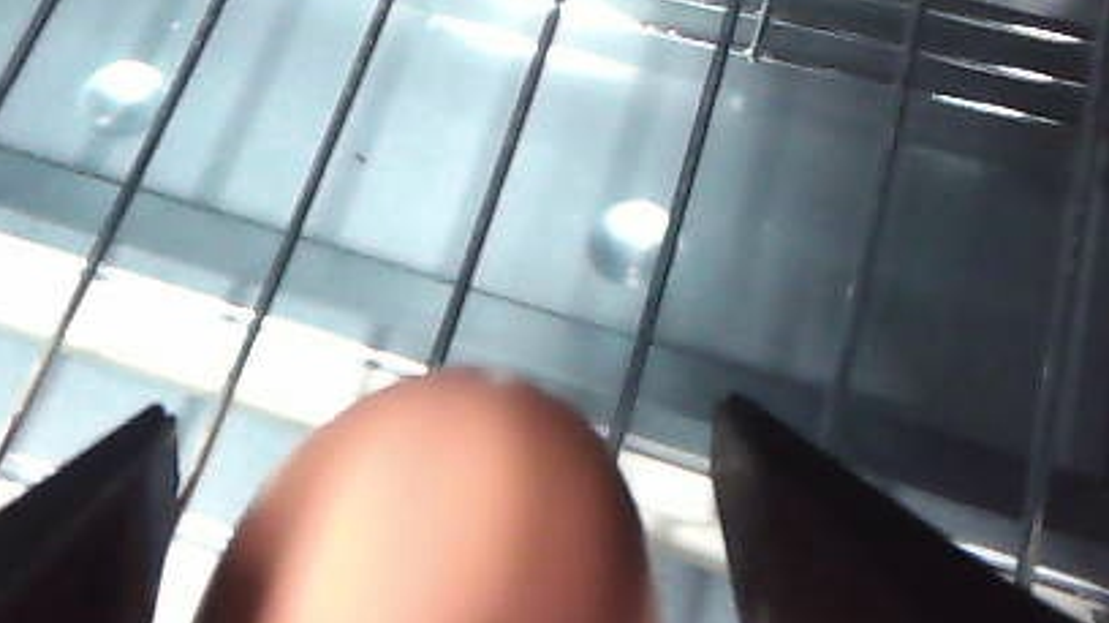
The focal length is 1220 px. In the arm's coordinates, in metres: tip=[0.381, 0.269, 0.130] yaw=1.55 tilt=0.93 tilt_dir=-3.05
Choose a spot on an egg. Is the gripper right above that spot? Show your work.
Egg: at (414, 602)
Spot straight below the gripper: (452, 440)
Gap right in the picture ≈ -0.001 m
Gap up in the picture ≈ -0.019 m
Picture right, in the arm's axes = (cos(yaw), sin(yaw)) = (cos(1.55), sin(1.55)) = (0.021, 1.000)
Picture up, in the arm's axes = (-sin(yaw), cos(yaw)) = (-1.000, 0.021)
Move = gap right × picture right + gap up × picture up = -0.001 × (0.021, 1.000) + (-0.019) × (-1.000, 0.021) = (0.019, -0.001) m
New position = tip + move = (0.381, 0.269) + (0.019, -0.001) = (0.400, 0.268) m
Length of the move = √(0.019² + (-0.001)²) = 0.019 m
Lined up (within 0.02 m)? 0.019 < 0.02, so yes
